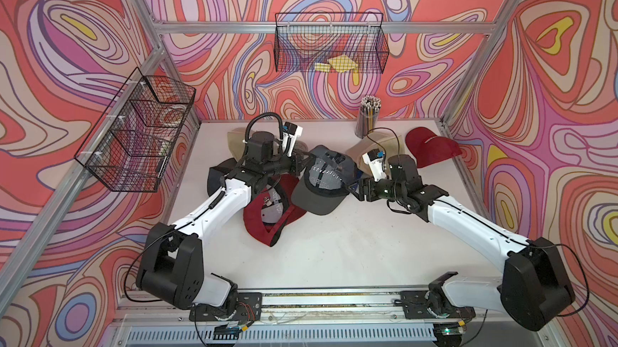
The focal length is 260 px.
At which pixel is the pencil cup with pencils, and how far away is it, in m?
(368, 113), 1.046 m
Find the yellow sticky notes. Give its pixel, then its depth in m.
(340, 62), 0.923 m
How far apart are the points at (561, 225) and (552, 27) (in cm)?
53.8
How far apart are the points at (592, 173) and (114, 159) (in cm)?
120.4
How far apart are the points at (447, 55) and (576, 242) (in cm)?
71.2
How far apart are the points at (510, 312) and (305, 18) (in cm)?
94.6
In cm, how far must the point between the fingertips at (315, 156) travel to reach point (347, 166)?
11.0
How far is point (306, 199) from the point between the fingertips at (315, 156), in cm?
17.7
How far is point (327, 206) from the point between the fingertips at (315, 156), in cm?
21.8
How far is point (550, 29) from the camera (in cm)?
72.0
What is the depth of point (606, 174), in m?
0.59
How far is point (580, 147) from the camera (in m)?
0.64
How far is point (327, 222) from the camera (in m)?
0.91
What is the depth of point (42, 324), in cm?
54.2
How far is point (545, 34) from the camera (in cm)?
73.7
